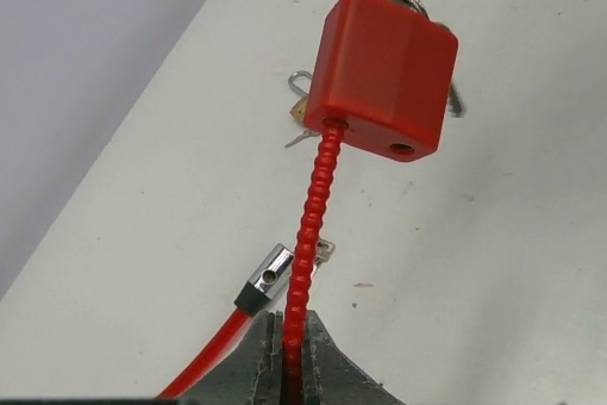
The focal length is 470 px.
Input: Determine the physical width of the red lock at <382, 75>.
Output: About 1.3 inches.
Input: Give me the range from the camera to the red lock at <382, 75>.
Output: About 4.3 inches.
